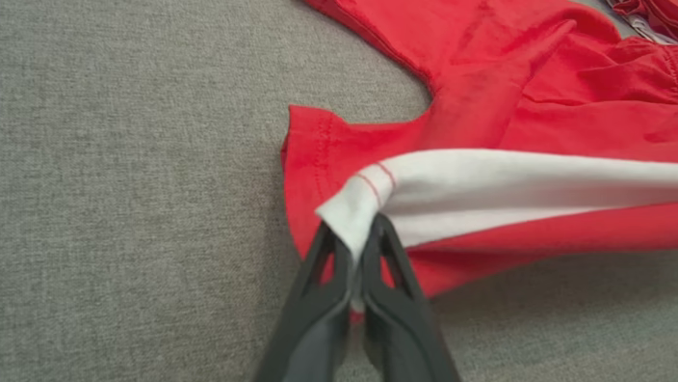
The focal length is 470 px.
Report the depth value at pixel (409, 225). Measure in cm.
14.4 centimetres

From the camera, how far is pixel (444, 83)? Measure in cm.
23.7 centimetres

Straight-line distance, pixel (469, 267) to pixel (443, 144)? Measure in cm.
6.3 centimetres

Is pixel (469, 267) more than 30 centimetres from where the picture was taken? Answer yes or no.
no

